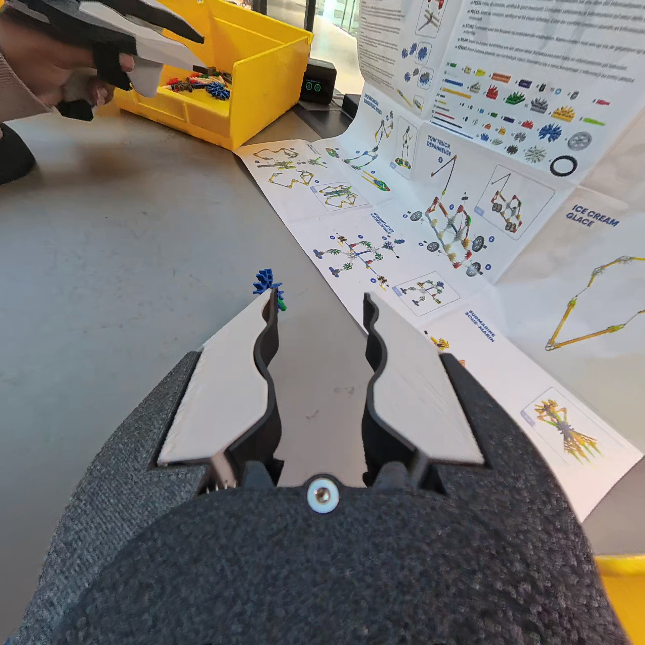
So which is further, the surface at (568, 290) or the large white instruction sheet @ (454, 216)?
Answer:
the large white instruction sheet @ (454, 216)
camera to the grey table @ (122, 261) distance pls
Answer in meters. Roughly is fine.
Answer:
0.25 m
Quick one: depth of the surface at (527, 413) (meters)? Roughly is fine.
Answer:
0.24 m
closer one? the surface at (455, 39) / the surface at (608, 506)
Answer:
the surface at (608, 506)
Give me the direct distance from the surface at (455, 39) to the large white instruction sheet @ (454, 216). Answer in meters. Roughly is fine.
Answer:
0.17 m
